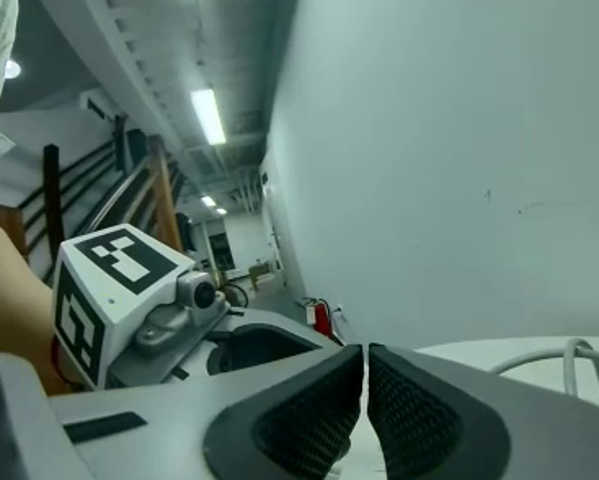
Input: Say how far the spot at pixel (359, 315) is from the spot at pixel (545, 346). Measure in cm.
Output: around 103.1 centimeters
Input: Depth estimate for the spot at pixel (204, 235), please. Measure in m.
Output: around 4.302 meters
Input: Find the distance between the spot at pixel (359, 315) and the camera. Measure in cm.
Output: around 120.9 centimeters
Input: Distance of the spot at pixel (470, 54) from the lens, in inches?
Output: around 10.8 inches
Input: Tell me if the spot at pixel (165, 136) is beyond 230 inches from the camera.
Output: no
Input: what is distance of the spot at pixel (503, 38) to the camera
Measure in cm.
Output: around 20.8 centimeters
